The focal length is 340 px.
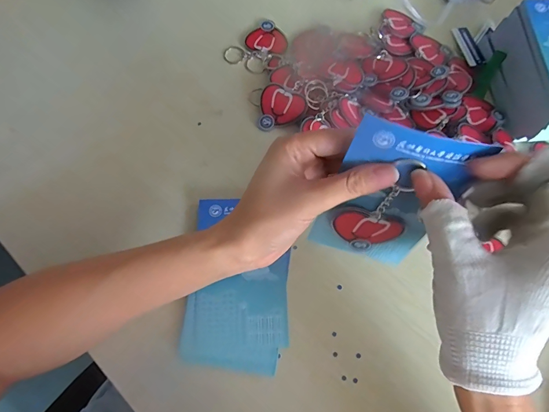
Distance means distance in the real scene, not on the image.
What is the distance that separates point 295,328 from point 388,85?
276 mm

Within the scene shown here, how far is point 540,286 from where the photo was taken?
16.6 cm

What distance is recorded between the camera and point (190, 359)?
28.4cm

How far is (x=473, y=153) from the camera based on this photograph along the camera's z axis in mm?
190

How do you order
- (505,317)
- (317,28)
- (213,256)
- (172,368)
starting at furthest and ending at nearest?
(317,28)
(172,368)
(213,256)
(505,317)

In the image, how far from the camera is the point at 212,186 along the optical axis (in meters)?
0.35

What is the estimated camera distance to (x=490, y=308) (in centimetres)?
17.5

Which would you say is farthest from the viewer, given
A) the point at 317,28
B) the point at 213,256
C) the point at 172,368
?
the point at 317,28

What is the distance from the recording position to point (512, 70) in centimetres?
36.8

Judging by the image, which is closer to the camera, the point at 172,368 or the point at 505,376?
the point at 505,376

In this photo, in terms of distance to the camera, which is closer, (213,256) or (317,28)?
(213,256)

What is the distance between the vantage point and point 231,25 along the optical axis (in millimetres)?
414

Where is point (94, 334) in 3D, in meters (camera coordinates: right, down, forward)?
(-0.138, 0.098, 0.263)

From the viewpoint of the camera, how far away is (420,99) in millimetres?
368

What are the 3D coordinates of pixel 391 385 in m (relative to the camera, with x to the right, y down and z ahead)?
(0.099, 0.151, 0.288)

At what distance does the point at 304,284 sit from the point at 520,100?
299 millimetres

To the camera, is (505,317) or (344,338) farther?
(344,338)

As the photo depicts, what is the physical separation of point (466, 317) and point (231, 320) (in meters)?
0.18

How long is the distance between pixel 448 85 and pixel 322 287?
25.9 centimetres

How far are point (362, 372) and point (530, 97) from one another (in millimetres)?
319

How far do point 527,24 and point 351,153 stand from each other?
0.962 ft

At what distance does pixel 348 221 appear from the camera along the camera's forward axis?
248 mm

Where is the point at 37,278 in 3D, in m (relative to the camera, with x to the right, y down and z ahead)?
(-0.177, 0.054, 0.255)
